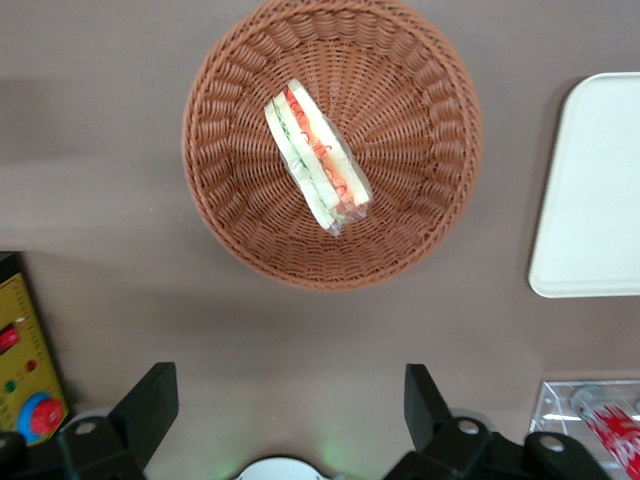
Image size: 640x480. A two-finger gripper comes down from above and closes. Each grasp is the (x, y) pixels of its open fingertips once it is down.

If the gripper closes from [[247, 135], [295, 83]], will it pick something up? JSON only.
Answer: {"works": false, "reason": "finger_hits_object"}

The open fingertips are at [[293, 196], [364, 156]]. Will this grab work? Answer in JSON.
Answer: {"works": true}

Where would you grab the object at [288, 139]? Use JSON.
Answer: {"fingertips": [[298, 202], [353, 146]]}

